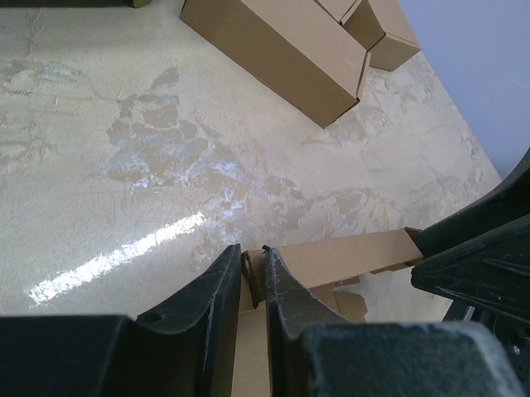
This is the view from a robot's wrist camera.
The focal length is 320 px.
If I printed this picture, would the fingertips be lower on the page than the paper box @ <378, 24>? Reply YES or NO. YES
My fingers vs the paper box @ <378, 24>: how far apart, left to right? right: 148 millimeters
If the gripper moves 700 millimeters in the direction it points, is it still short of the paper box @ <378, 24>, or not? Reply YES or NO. NO
